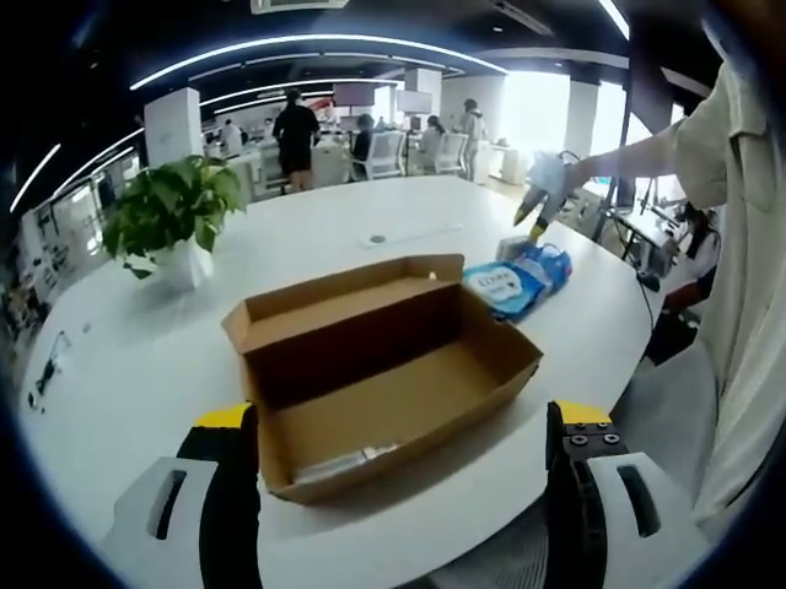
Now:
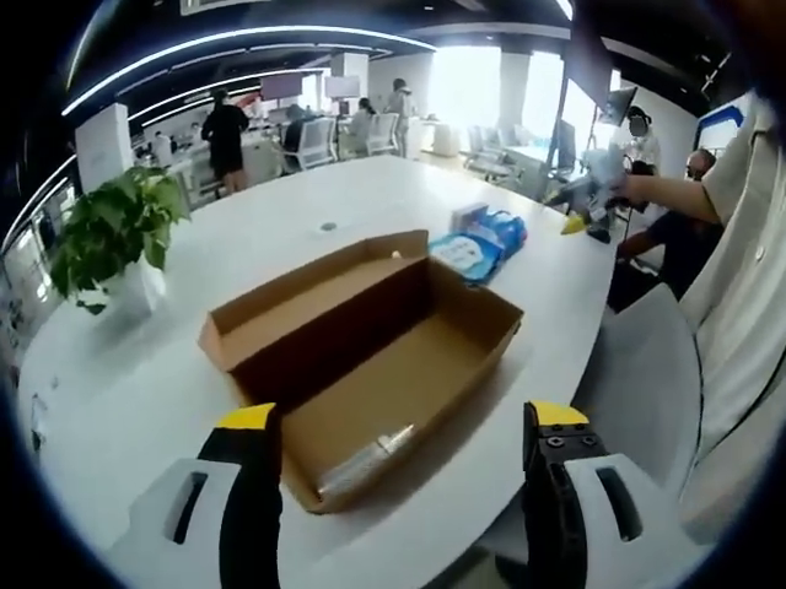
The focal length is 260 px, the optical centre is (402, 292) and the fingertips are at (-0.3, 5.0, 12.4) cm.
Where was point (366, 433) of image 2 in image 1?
[358, 439]
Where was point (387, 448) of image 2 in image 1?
[370, 459]
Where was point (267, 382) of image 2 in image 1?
[281, 372]
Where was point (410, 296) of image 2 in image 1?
[438, 318]
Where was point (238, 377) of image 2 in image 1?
[251, 363]
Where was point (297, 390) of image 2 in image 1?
[310, 386]
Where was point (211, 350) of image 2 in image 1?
[235, 333]
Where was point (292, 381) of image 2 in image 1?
[304, 377]
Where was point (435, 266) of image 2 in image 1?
[465, 293]
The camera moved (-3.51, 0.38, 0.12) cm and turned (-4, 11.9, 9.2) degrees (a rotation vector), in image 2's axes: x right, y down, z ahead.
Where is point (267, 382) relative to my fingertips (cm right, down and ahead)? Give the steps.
In image 1: (281, 372)
Lens distortion: too large to triangulate
Depth ≈ 23.8 cm
Right of the camera ≈ -14.5 cm
Down from the camera ≈ 9.6 cm
From the fingertips = (right, down, depth) - fingertips = (-14.5, 9.6, 23.8) - (-0.3, 5.0, 12.4) = (-14.2, 4.6, 11.4) cm
If I closed now, would that point be between the fingertips? no
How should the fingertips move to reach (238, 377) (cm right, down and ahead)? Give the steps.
In image 1: (251, 363)
Lens distortion: too large to triangulate
Depth ≈ 21.0 cm
Right of the camera ≈ -16.2 cm
Down from the camera ≈ 8.4 cm
From the fingertips = (right, down, depth) - fingertips = (-16.2, 8.4, 21.0) - (-0.3, 5.0, 12.4) = (-15.9, 3.4, 8.6) cm
If I closed now, would that point be between the fingertips? no
